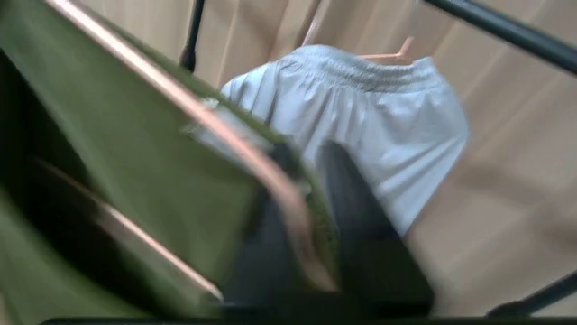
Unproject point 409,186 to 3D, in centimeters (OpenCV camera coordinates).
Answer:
(24.9, 4.8, 58.8)

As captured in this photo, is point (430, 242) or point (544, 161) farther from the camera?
point (430, 242)

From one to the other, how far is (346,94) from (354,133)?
0.243 feet

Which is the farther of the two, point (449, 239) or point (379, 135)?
point (449, 239)

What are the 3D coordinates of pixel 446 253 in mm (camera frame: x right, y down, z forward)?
(441, 248, 797)

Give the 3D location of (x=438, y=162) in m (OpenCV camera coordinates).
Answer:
(0.284, -0.001, 0.543)

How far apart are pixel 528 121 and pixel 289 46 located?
0.539 m

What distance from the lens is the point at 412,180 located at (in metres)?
0.573

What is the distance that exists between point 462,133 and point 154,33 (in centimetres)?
99.4

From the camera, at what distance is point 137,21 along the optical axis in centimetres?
103.0

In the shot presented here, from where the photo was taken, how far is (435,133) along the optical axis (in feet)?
1.553

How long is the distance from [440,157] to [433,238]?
0.371m

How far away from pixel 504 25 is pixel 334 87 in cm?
20.9

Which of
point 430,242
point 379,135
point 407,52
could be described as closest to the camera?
point 379,135

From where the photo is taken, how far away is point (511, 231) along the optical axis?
2.206 feet

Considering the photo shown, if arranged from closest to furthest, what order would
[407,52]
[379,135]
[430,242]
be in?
1. [379,135]
2. [407,52]
3. [430,242]

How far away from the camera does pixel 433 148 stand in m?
0.508

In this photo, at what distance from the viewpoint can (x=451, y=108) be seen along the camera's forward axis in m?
0.437

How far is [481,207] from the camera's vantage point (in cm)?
69.3

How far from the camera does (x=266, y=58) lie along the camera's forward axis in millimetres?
846

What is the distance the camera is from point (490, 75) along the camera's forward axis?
56.8cm

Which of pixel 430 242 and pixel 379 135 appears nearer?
pixel 379 135

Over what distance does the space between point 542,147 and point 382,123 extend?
0.386 metres
